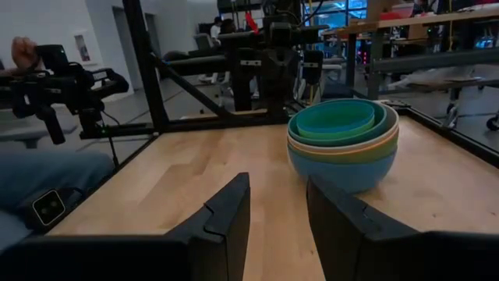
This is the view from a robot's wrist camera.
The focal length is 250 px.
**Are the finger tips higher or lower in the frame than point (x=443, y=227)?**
higher

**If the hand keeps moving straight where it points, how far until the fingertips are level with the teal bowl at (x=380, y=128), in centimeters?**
23.1 centimeters

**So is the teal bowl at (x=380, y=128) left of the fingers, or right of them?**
right

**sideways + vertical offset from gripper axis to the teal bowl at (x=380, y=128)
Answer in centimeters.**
right: 16.3 centimeters / down: 4.7 centimeters

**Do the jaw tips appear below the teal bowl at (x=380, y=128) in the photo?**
yes

